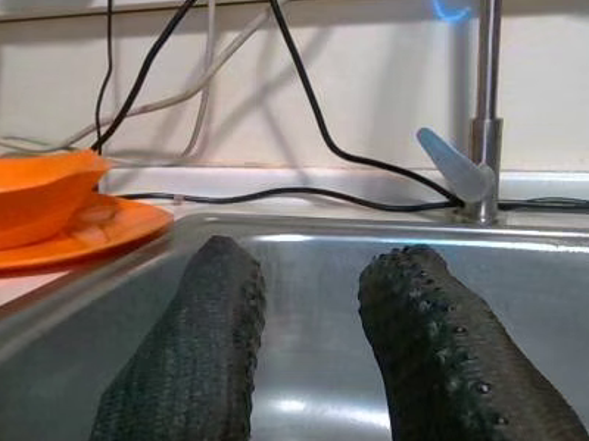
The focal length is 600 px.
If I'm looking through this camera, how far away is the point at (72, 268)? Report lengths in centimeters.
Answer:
39.9 cm
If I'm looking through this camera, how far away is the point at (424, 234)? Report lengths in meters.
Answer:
0.479 m
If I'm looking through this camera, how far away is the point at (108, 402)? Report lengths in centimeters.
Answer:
6.5 cm
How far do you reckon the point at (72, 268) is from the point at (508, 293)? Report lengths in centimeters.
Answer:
32.6 cm
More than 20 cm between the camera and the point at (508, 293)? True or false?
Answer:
true
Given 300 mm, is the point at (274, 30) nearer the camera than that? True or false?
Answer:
false
